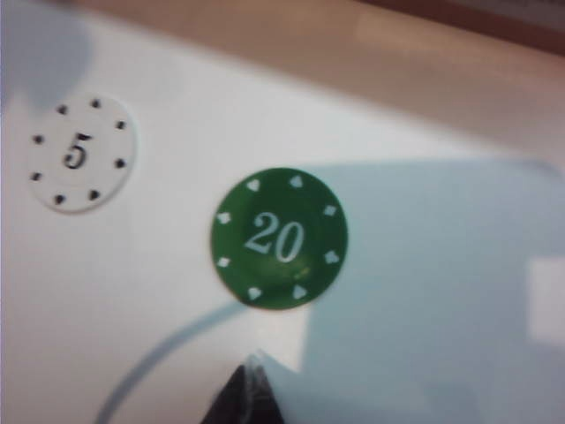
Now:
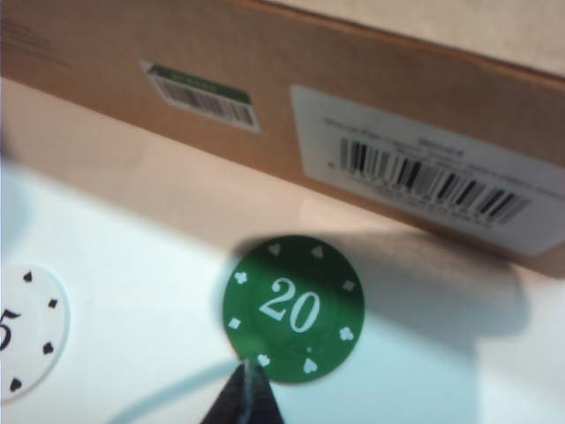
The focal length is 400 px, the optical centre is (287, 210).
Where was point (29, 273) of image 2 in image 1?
[97, 101]
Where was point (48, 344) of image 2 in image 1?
[120, 160]
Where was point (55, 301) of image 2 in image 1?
[123, 123]
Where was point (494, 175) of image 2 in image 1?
out of view
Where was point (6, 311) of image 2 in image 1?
[79, 134]
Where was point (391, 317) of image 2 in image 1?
[448, 123]
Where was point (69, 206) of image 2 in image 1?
[129, 38]
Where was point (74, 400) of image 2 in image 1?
[146, 207]
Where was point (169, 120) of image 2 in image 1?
out of view
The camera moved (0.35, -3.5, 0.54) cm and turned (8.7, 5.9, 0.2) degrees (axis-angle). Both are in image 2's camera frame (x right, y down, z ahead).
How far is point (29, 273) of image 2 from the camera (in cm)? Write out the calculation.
Same point in image 1: (97, 101)
Lens distortion: small
Corrected for the turn = (97, 101) rotated by (-8.7, -5.9, -0.2) degrees = (50, 161)
Parallax in y = 161 - 273 = -112 px
Pixels from centre = 161 - 210 = -49 px
Depth = (focal length * move down - pixels from centre * move ahead) / parallax = (400 * (-3.5) - (-49) * 0.54) / (-112) = (-1400 - (-26.46)) / (-112) = -1373.54 / (-112) = 12.3 cm
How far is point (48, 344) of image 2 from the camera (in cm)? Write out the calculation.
Same point in image 1: (120, 160)
Lens distortion: small
Corrected for the turn = (120, 160) rotated by (-8.7, -5.9, -0.2) degrees = (71, 221)
Parallax in y = 221 - 344 = -123 px
Pixels from centre = 221 - 210 = 11 px
Depth = (focal length * move down - pixels from centre * move ahead) / parallax = (400 * (-3.5) - 11 * 0.54) / (-123) = (-1400 - 5.94) / (-123) = -1405.94 / (-123) = 11.4 cm
